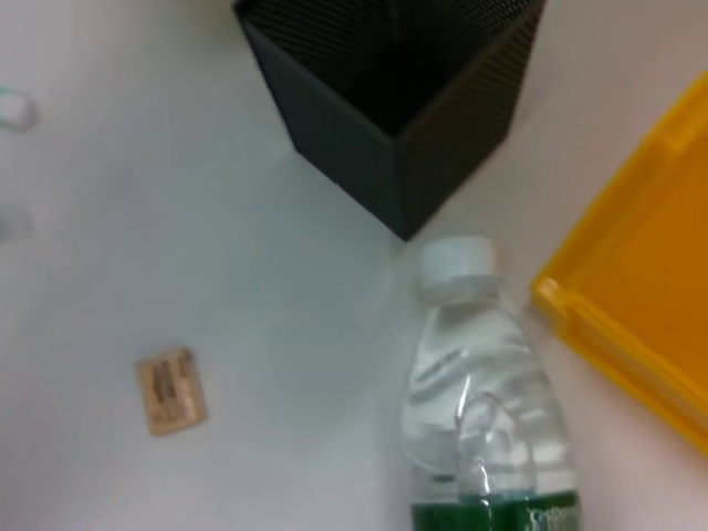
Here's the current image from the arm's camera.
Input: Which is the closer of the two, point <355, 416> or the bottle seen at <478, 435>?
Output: The bottle seen at <478, 435>
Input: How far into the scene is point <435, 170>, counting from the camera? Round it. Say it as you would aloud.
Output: Twenty-five centimetres
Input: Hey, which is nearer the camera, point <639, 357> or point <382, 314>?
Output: Point <639, 357>
